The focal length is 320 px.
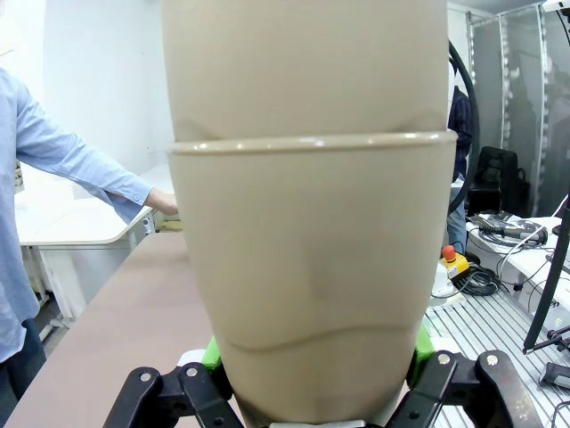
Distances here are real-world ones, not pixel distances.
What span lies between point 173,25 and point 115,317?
2.077 feet

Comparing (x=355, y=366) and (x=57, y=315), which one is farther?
(x=57, y=315)

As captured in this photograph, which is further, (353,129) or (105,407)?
(105,407)

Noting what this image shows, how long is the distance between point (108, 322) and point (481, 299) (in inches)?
37.34

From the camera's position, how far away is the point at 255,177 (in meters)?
0.065

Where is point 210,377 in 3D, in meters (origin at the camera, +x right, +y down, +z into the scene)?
(-0.025, 0.053, 0.099)

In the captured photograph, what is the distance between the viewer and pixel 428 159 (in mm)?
66

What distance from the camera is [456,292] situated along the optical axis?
0.821m

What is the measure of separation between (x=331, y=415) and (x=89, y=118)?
8.042 ft

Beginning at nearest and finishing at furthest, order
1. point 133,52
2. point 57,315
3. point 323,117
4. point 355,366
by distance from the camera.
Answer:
point 323,117, point 355,366, point 57,315, point 133,52

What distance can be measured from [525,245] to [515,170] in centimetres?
182.9

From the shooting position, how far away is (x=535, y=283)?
2.242ft

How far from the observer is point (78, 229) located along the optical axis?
1.070 metres

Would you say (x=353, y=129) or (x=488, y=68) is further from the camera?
(x=488, y=68)

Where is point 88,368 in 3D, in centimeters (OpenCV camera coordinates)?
(-32.0, 24.0, 41.7)

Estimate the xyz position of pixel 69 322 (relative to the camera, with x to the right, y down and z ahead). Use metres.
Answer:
(-1.619, 0.761, 1.954)

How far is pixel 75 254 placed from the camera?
180.8 centimetres

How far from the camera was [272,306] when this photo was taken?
7.6cm

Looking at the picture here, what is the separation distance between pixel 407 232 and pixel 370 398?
0.058 meters

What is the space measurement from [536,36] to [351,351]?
355.1 cm

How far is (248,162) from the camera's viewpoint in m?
0.064

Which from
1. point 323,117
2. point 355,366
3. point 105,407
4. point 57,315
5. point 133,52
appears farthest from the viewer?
point 133,52

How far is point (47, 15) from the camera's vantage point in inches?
48.59
